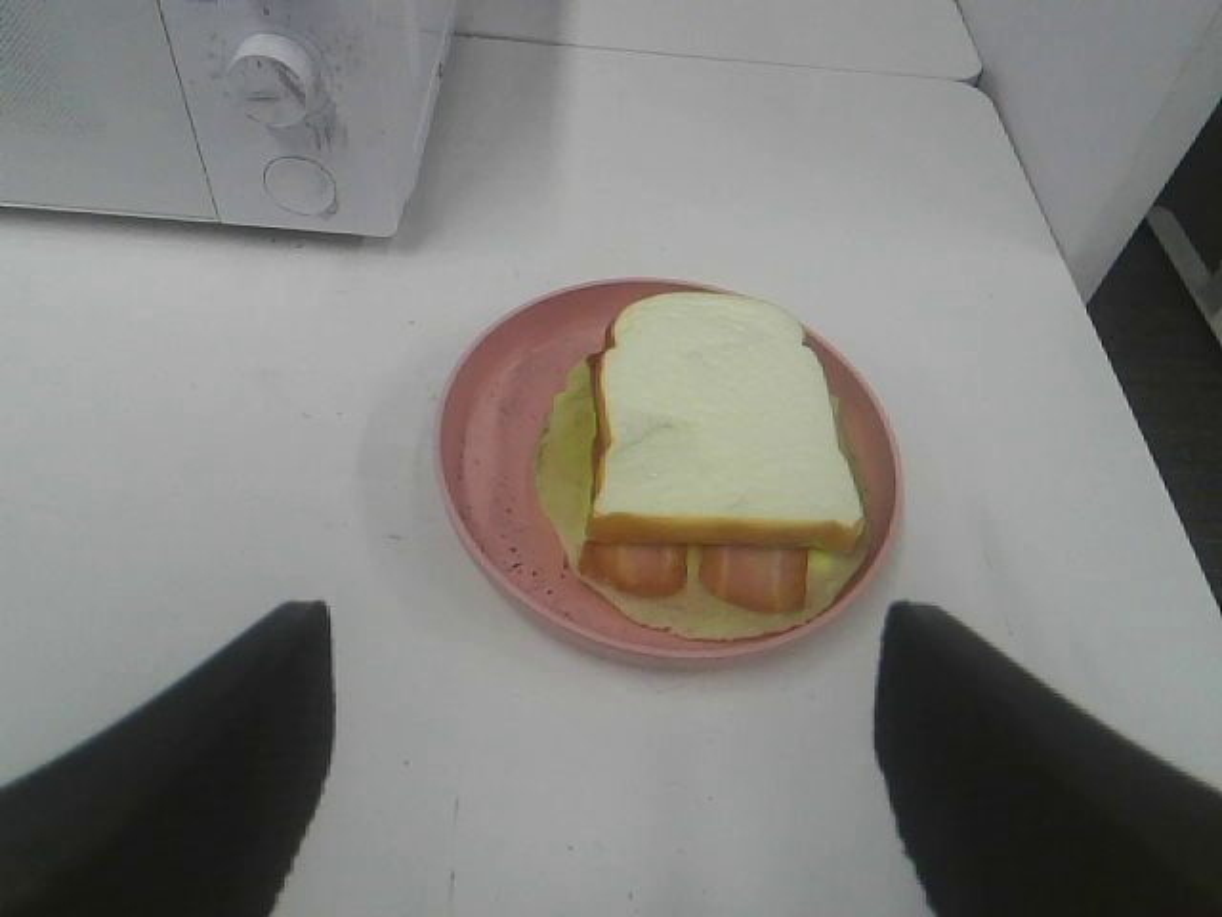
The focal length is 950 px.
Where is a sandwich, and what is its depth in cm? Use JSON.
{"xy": [697, 488], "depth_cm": 38.0}
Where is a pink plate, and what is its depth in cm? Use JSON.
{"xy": [506, 383], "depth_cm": 46.0}
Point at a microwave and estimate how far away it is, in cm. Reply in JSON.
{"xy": [243, 113], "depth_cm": 45.6}
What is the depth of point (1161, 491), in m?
0.47
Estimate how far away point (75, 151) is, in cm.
47.6
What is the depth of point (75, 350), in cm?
46.6
